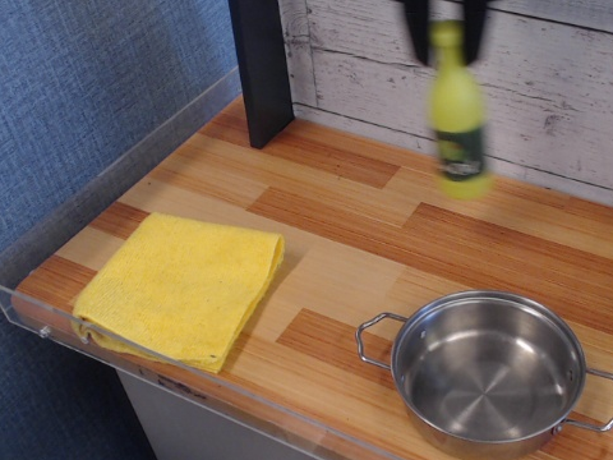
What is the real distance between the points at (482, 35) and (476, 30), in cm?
0.4
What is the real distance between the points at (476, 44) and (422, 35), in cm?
2.9
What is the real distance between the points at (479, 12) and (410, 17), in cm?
3.6
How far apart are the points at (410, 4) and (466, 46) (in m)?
0.04
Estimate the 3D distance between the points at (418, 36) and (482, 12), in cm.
3.6
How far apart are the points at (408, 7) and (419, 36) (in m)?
0.02
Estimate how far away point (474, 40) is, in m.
0.41
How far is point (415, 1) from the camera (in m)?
0.39
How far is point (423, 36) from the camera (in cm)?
41.0
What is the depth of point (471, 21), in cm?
39.9
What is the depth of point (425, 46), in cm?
41.5
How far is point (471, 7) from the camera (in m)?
0.39
